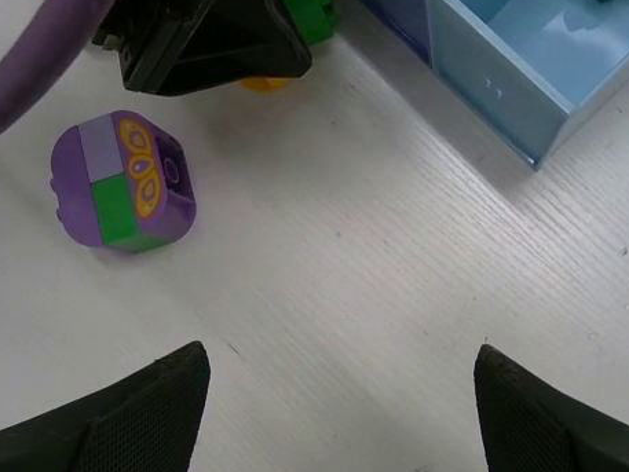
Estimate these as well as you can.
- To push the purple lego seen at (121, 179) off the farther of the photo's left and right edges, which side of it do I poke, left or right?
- left
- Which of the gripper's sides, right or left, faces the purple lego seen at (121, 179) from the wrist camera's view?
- left
